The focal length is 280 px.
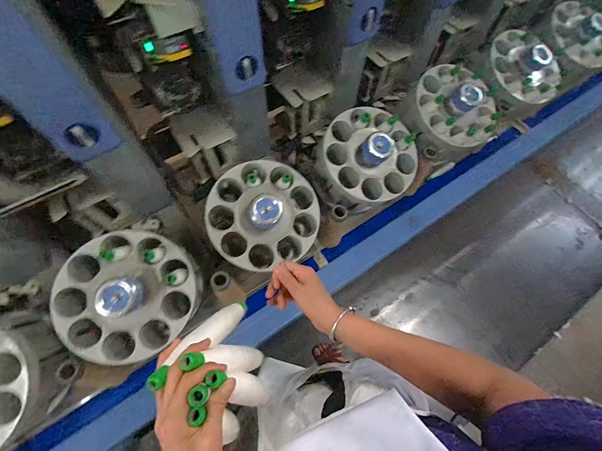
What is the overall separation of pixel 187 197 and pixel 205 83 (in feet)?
1.099

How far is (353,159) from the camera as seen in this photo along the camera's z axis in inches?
26.32

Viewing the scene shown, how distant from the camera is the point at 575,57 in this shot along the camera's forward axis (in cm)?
89.0

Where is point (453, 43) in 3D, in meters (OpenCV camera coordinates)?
(0.502, -0.598, 0.924)

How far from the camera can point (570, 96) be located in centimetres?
111.6

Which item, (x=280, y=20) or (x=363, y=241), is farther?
(x=363, y=241)

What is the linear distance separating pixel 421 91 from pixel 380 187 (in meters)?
0.275

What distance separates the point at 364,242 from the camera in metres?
1.247

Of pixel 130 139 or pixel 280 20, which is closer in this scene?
pixel 280 20

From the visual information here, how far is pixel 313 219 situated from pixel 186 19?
0.427 m

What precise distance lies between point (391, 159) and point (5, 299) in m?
0.995

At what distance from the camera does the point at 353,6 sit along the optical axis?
1.899 ft

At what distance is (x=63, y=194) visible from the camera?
2.020 feet

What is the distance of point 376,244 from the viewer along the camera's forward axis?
1242mm

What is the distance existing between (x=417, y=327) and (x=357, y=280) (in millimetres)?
317

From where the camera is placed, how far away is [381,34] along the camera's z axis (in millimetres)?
823

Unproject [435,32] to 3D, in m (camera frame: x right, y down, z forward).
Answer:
(0.369, -0.532, 0.776)

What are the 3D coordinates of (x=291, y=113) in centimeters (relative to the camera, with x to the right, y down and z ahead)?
(-2.6, -32.0, 80.1)

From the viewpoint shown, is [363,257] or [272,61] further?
[363,257]

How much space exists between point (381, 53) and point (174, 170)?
710mm

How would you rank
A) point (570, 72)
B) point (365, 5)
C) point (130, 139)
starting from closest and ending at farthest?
point (365, 5) → point (130, 139) → point (570, 72)

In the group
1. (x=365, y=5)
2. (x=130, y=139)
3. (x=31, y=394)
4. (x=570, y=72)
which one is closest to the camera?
(x=31, y=394)

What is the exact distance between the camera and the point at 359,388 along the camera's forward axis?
0.378 metres
